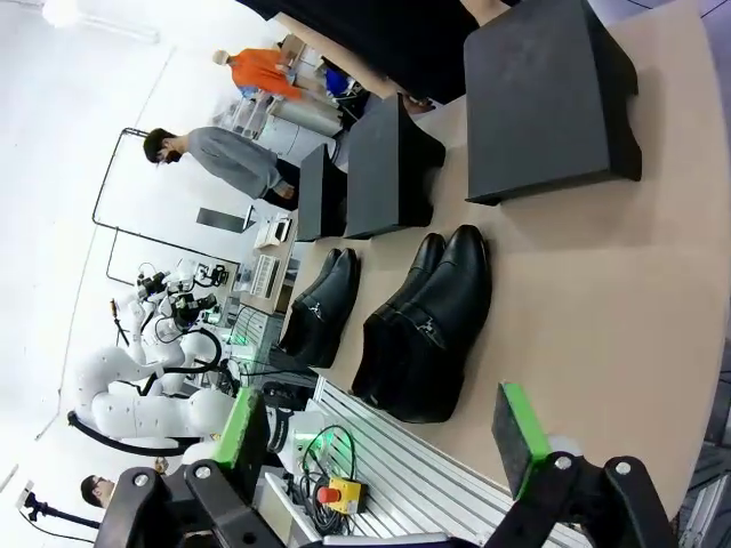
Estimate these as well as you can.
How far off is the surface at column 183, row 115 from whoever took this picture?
The depth is 484.3 cm.
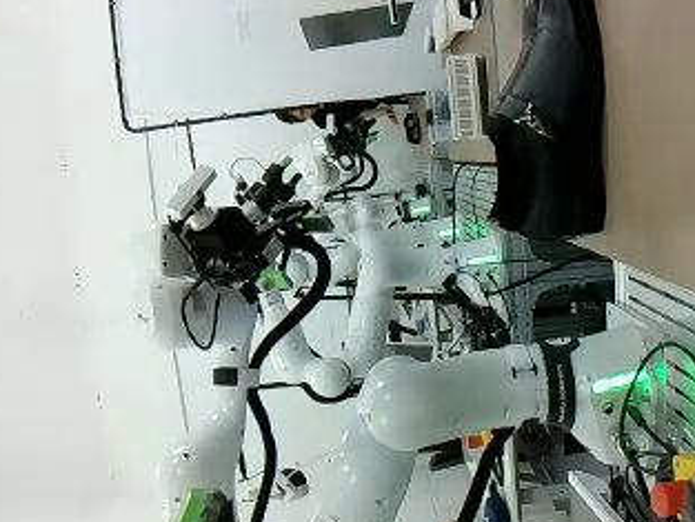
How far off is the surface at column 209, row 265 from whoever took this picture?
The depth is 98.3 cm.
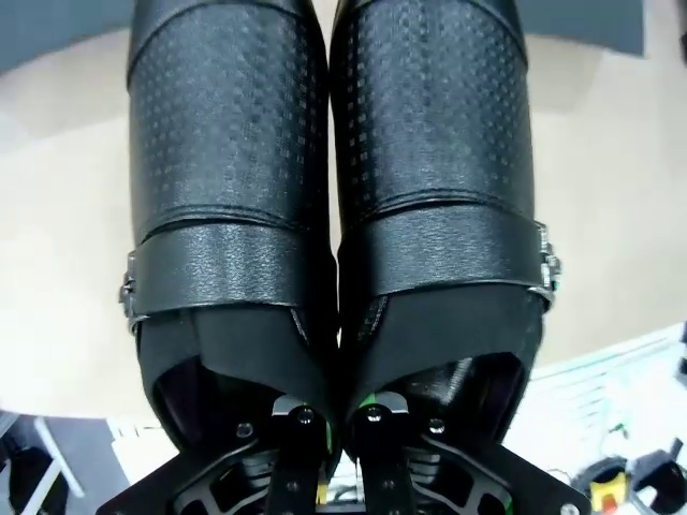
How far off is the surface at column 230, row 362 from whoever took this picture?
The depth is 9.4 cm.
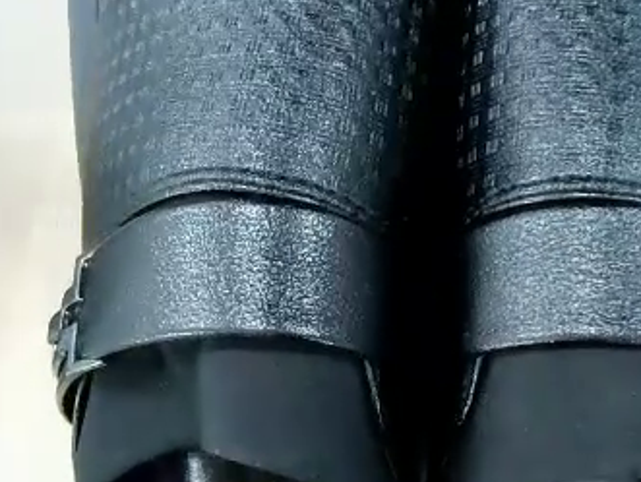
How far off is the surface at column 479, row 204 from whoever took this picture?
The depth is 10.7 cm.
